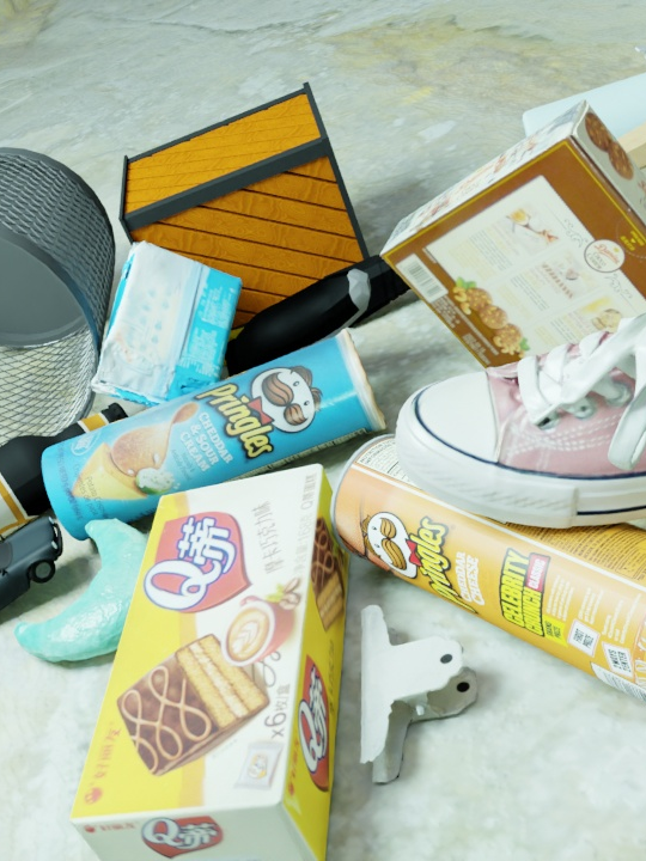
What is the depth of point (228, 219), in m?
0.860
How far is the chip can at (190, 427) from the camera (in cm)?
75.3
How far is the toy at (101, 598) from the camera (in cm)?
69.5
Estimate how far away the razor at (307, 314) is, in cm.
79.0
